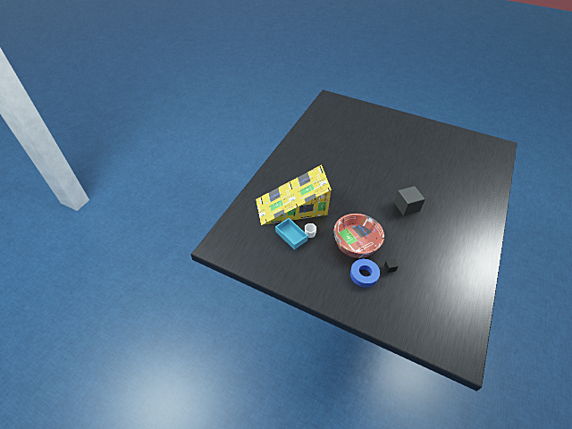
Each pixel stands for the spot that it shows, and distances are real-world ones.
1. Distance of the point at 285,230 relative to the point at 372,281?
approx. 266 mm
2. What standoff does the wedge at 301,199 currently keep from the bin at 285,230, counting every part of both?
approx. 8 mm
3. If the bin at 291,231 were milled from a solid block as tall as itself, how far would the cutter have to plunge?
approx. 20 mm
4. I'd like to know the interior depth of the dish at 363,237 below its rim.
approx. 31 mm
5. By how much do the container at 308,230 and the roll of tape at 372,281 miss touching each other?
approx. 131 mm
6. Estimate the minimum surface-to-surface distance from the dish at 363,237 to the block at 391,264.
approx. 34 mm
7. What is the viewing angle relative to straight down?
approx. 40 deg
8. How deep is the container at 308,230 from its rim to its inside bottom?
approx. 21 mm
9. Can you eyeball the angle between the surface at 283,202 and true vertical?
approx. 62 deg
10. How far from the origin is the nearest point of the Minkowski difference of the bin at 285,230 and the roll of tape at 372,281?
approx. 137 mm
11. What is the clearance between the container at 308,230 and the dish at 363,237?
approx. 47 mm
